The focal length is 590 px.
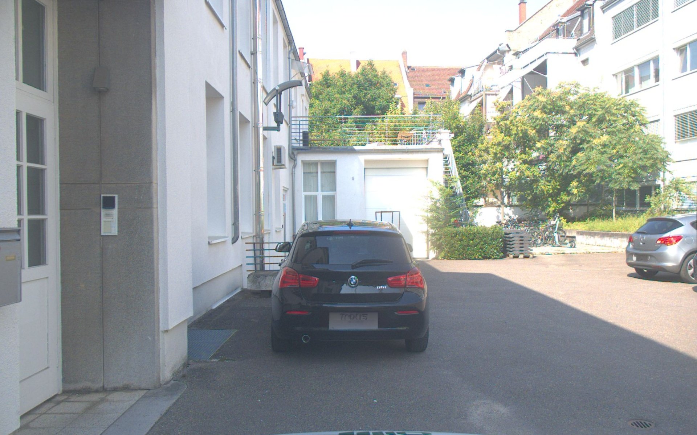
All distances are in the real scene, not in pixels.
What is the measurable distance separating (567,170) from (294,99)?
13.3m

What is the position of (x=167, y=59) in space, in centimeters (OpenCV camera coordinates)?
(-165, -130, 519)

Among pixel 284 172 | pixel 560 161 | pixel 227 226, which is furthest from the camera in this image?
pixel 560 161

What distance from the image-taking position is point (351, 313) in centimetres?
591

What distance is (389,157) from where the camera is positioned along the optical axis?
21993mm

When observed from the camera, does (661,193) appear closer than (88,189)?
No

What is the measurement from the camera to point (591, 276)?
14.3 metres

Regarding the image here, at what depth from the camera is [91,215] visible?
496cm

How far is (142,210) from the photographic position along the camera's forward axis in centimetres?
503

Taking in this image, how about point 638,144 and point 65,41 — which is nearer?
point 65,41

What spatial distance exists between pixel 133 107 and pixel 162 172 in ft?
1.91

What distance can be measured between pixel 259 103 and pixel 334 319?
27.3 feet

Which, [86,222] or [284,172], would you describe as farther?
[284,172]

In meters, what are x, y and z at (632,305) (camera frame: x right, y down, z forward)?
(4.62, 1.45, 9.72)

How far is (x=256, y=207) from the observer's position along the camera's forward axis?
44.6ft

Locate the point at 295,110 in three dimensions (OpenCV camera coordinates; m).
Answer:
(-2.69, -4.50, 26.80)

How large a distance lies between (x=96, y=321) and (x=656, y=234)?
1227 centimetres

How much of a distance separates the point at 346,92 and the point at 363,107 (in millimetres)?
2257

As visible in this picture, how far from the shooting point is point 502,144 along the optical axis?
1121 inches

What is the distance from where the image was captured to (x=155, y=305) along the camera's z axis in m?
5.05

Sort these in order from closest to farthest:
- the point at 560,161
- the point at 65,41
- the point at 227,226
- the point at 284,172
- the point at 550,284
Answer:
1. the point at 65,41
2. the point at 227,226
3. the point at 550,284
4. the point at 284,172
5. the point at 560,161

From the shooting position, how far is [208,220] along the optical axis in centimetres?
900

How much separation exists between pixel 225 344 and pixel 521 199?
86.2 ft
